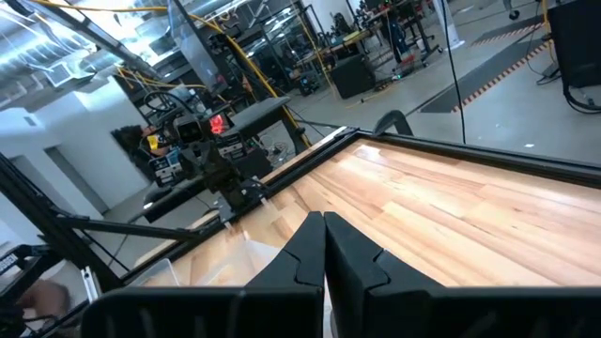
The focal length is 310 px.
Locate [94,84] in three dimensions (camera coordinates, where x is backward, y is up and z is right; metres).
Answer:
(-4.798, 1.386, -3.283)

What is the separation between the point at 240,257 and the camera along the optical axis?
23.92 inches

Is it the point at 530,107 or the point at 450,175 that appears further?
the point at 530,107

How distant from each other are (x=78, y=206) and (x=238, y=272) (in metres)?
5.411

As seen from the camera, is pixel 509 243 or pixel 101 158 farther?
pixel 101 158

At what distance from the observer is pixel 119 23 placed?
415.2cm

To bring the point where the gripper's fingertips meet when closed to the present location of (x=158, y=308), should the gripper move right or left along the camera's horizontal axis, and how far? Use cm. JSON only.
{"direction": "left", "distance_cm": 2.7}

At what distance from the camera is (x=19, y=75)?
12.863 feet

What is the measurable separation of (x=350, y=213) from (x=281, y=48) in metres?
4.964

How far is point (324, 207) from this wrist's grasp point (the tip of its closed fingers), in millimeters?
519

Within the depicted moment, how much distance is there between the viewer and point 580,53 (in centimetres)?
193.1

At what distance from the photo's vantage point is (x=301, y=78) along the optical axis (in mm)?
5262

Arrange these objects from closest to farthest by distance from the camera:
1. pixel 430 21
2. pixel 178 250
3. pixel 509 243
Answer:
pixel 509 243
pixel 178 250
pixel 430 21

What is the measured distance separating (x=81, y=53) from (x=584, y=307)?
541.3 centimetres

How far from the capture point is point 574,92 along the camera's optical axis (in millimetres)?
2080

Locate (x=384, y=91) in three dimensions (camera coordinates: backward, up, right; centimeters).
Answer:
(-446.8, 116.9, 124.4)

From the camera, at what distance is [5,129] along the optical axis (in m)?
4.258

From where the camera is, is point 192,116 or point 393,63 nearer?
point 192,116

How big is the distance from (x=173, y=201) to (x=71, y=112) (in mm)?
4831

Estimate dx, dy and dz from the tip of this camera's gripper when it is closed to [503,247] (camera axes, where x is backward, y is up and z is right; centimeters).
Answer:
(-23.4, -6.9, 22.2)

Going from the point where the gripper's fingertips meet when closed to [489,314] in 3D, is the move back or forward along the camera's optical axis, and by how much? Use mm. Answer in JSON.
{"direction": "back", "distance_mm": 74}

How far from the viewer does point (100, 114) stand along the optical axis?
16.146 ft

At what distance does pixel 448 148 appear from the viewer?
1.806ft

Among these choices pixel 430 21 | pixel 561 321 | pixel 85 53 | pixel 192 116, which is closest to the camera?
pixel 561 321

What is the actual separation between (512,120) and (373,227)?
2.218 meters

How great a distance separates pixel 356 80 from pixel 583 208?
4.646 metres

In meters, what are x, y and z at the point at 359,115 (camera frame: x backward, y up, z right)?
(-4.083, 0.750, 0.794)
